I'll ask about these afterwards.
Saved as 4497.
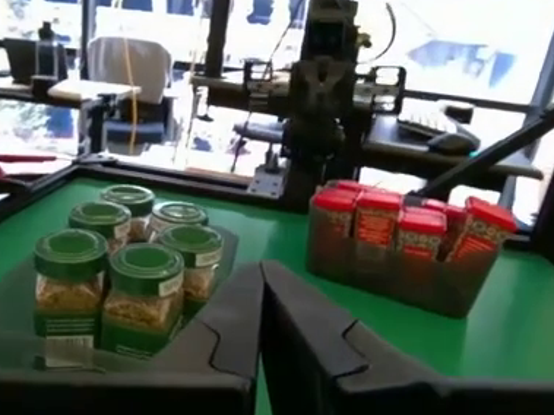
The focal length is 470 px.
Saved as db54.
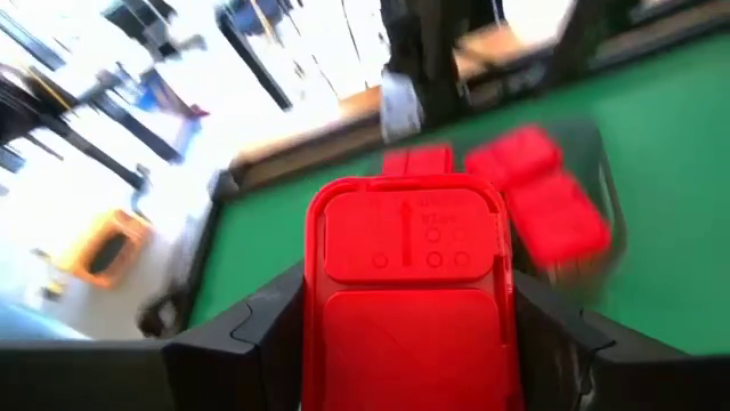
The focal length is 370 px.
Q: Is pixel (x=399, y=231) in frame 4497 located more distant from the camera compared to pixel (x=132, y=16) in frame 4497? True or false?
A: false
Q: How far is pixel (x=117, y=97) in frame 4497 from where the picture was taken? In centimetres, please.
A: ~222.4cm
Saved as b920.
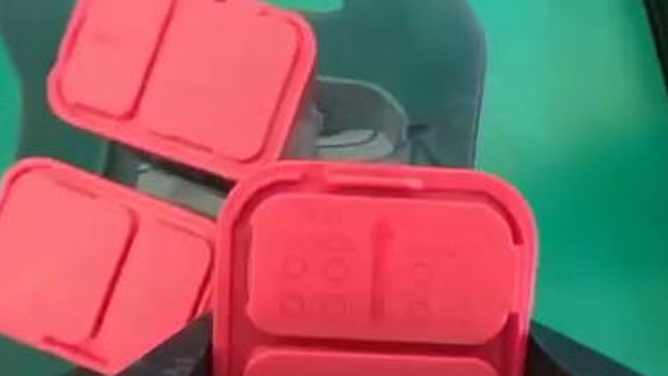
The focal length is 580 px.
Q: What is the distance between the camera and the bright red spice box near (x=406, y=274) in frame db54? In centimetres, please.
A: ~7.7cm
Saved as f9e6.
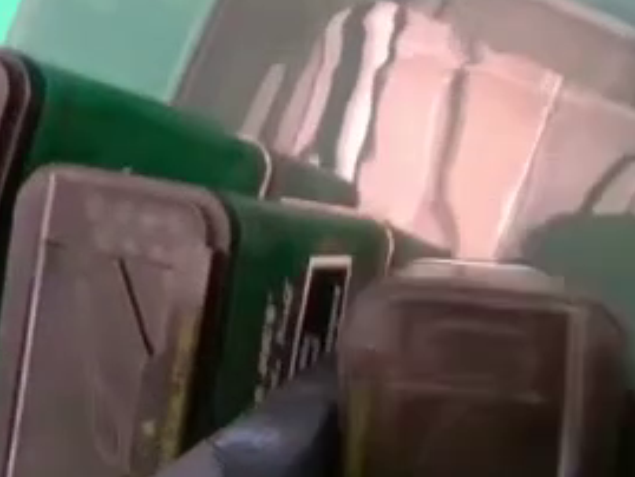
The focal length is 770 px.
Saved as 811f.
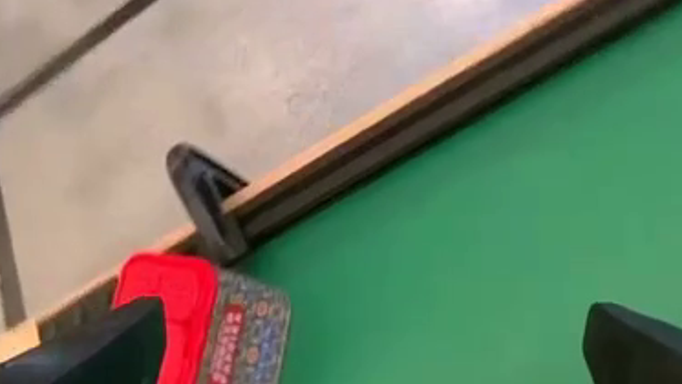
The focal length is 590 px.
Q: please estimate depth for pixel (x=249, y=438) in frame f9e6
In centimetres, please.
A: ~7.7cm
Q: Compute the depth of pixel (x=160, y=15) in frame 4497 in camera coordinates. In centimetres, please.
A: ~316.6cm
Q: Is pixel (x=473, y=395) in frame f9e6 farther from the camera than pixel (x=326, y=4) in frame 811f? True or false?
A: false
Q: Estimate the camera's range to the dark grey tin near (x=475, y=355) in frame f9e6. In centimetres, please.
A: ~8.2cm
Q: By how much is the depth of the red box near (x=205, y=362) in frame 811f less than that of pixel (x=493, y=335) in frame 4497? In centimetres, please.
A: 25.8cm
